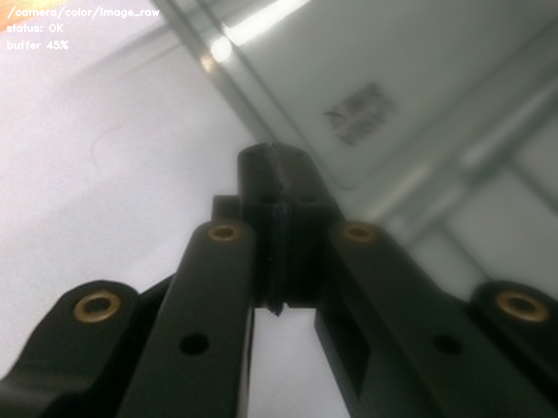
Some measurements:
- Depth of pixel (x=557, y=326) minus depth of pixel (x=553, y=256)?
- Around -10.4 centimetres.
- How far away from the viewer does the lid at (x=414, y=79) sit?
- Around 18.4 centimetres.
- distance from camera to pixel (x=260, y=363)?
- Around 13.1 centimetres.
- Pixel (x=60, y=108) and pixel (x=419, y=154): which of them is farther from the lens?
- Pixel (x=419, y=154).
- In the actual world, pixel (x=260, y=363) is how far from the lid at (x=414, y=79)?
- Around 14.4 centimetres.
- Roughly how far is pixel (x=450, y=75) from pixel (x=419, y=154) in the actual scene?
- Around 4.8 centimetres.
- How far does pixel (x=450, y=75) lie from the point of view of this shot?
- Around 18.8 centimetres.
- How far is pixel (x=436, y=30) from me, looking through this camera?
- Around 19.6 centimetres.
